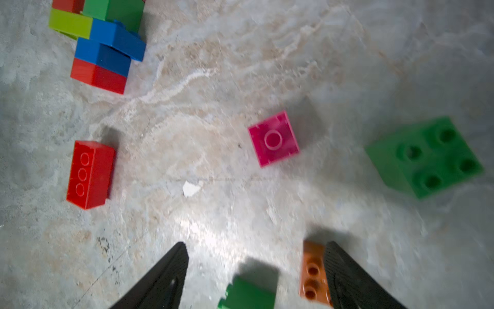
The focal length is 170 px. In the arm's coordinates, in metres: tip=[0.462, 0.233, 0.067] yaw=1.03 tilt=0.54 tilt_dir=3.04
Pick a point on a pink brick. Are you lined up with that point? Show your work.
Pink brick: at (272, 139)
Spot straight below the gripper: (270, 214)
Gap right in the image ≈ 0.006 m
Gap up in the image ≈ 0.061 m
Image right, in the arm's axes = (cos(yaw), sin(yaw)) = (cos(1.03), sin(1.03)) = (0.515, 0.857)
Image up, in the arm's axes = (-sin(yaw), cos(yaw)) = (-0.857, 0.515)
Move = gap right * image right + gap up * image up = 0.006 * (0.515, 0.857) + 0.061 * (-0.857, 0.515) = (-0.049, 0.037) m
New position = tip + move = (0.462, 0.233) + (-0.049, 0.037) = (0.413, 0.270) m
Distance to move = sqrt((-0.049)^2 + 0.037^2) = 0.061 m
Lined up (within 0.02 m)? 0.061 >= 0.02, so no
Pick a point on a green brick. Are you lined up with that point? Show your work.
Green brick: at (248, 294)
Spot straight below the gripper: (270, 214)
Gap right in the image ≈ -0.016 m
Gap up in the image ≈ -0.059 m
Image right, in the arm's axes = (cos(yaw), sin(yaw)) = (cos(1.03), sin(1.03)) = (0.515, 0.857)
Image up, in the arm's axes = (-sin(yaw), cos(yaw)) = (-0.857, 0.515)
Move = gap right * image right + gap up * image up = -0.016 * (0.515, 0.857) + (-0.059) * (-0.857, 0.515) = (0.042, -0.044) m
New position = tip + move = (0.462, 0.233) + (0.042, -0.044) = (0.504, 0.189) m
Distance to move = sqrt(0.042^2 + (-0.044)^2) = 0.061 m
Lined up (within 0.02 m)? 0.061 >= 0.02, so no
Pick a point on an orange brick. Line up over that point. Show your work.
Orange brick: at (313, 272)
Spot straight below the gripper: (270, 214)
Gap right in the image ≈ 0.035 m
Gap up in the image ≈ -0.029 m
Image right, in the arm's axes = (cos(yaw), sin(yaw)) = (cos(1.03), sin(1.03)) = (0.515, 0.857)
Image up, in the arm's axes = (-sin(yaw), cos(yaw)) = (-0.857, 0.515)
Move = gap right * image right + gap up * image up = 0.035 * (0.515, 0.857) + (-0.029) * (-0.857, 0.515) = (0.043, 0.015) m
New position = tip + move = (0.462, 0.233) + (0.043, 0.015) = (0.505, 0.248) m
Distance to move = sqrt(0.043^2 + 0.015^2) = 0.046 m
Already lined up (within 0.02 m)? 0.046 >= 0.02, so no
